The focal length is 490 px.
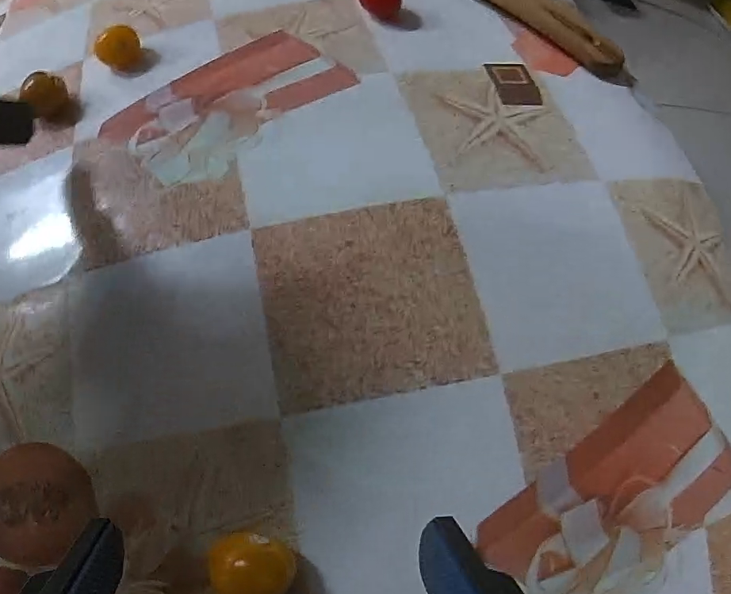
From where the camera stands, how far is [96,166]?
16.7 centimetres

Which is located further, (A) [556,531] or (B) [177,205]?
(B) [177,205]

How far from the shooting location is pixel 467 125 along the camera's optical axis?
6.98 inches

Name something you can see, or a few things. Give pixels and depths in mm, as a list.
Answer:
- yellow tomato (251, 569): 101 mm

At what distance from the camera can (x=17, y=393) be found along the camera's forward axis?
0.132m

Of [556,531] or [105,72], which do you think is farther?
[105,72]

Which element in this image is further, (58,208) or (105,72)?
(105,72)

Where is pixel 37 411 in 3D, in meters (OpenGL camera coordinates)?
(-0.106, -0.034, -0.130)

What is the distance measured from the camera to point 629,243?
0.525 feet

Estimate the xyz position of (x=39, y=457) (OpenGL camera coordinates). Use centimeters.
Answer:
(-10.4, -4.8, -12.4)

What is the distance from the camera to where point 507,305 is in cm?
14.9

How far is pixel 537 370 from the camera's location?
0.141 metres

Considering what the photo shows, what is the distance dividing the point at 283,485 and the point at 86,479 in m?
0.062

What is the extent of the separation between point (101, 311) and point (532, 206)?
151 mm

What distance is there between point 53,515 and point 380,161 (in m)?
0.162

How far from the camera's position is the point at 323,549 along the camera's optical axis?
0.389ft

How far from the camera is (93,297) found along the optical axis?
146 millimetres

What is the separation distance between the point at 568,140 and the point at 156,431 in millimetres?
183
